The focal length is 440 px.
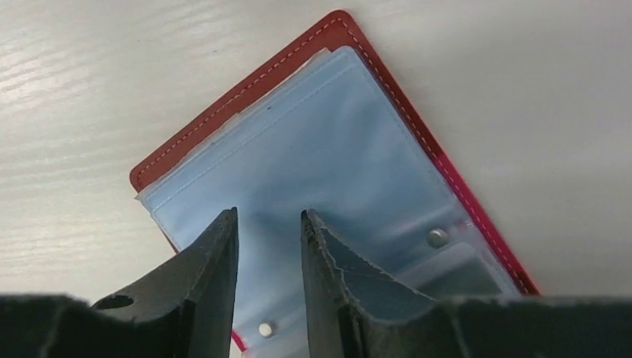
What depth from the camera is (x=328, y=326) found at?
78 mm

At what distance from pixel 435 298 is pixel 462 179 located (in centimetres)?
4.0

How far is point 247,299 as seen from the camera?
0.162m

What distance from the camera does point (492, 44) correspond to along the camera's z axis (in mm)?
139

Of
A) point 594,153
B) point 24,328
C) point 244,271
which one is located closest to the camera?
point 24,328

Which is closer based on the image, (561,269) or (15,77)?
(561,269)

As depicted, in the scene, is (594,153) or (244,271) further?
(244,271)

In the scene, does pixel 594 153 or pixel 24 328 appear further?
pixel 594 153

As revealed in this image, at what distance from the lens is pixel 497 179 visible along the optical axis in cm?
14.5

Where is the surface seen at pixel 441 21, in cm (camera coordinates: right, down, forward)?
(3.9, -4.9, 14.0)

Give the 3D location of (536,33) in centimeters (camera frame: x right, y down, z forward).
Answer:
(6.5, -4.3, 13.6)

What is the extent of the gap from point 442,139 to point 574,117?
3.7 centimetres

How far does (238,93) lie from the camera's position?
156 mm

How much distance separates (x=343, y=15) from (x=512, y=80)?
56 mm

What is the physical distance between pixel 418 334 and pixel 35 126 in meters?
0.196

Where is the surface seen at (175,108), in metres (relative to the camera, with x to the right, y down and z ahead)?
(-0.054, -0.027, 0.165)

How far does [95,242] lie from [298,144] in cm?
10.3

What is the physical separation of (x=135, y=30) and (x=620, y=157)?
168 millimetres

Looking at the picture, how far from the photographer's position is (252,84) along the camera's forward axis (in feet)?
0.507

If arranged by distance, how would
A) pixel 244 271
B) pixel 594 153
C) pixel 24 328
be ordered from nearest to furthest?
pixel 24 328
pixel 594 153
pixel 244 271

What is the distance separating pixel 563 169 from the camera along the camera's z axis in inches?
5.53

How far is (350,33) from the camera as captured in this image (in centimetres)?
14.6

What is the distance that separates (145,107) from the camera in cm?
16.7
